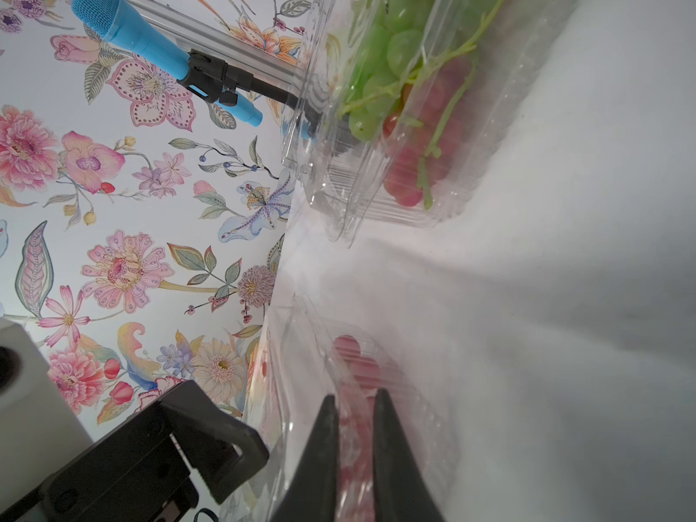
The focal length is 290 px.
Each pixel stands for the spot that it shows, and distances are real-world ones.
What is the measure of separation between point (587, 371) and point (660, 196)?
0.047m

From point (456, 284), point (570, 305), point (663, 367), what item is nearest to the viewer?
point (663, 367)

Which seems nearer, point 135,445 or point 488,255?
point 488,255

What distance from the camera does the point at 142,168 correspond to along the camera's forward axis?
1.886 feet

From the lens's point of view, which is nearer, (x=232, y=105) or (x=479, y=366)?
(x=479, y=366)

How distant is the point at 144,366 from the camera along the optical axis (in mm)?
617

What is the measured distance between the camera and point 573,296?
0.089 metres

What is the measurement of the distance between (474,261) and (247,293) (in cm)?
62.1

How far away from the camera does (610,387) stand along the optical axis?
3.07 inches

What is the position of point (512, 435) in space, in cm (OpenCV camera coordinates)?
(5.6, 5.5, 10.1)

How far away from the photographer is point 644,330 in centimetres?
7.3

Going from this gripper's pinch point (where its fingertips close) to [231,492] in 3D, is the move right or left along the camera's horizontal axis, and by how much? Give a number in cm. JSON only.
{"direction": "left", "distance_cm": 6.1}

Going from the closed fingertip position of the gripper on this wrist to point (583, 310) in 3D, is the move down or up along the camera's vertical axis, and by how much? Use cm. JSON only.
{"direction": "up", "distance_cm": 3.4}

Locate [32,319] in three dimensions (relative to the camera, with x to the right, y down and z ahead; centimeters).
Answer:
(-57.4, 10.0, 54.3)

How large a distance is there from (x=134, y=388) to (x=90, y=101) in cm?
52.7

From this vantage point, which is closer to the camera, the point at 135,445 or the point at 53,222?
the point at 135,445

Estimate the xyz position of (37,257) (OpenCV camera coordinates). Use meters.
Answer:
(-0.561, -0.006, 0.534)

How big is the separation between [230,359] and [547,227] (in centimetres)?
70.6

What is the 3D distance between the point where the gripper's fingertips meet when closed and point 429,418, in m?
0.057

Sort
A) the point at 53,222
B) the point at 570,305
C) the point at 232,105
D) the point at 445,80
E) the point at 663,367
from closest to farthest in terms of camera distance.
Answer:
the point at 663,367, the point at 570,305, the point at 445,80, the point at 232,105, the point at 53,222

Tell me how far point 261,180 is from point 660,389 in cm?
67.6

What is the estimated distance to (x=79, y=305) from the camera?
1.853 feet

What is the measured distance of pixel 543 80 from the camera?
10.8cm

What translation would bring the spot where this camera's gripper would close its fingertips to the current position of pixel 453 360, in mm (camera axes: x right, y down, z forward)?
(45, -7, 33)

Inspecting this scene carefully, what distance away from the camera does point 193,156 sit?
60.5 cm

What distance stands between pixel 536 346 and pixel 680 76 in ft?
0.257

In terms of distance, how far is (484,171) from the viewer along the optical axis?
0.130m
